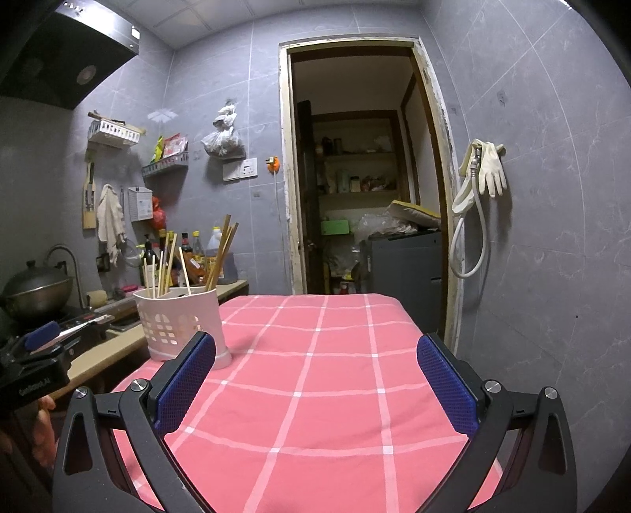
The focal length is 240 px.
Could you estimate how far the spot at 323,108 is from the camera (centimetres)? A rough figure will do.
205 cm
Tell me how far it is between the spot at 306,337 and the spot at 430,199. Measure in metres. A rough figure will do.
1.58 m
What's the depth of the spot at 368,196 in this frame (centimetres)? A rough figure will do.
221 cm
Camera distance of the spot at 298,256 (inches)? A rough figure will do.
41 in
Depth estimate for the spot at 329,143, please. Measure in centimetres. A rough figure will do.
215 cm
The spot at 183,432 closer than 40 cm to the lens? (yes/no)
Yes
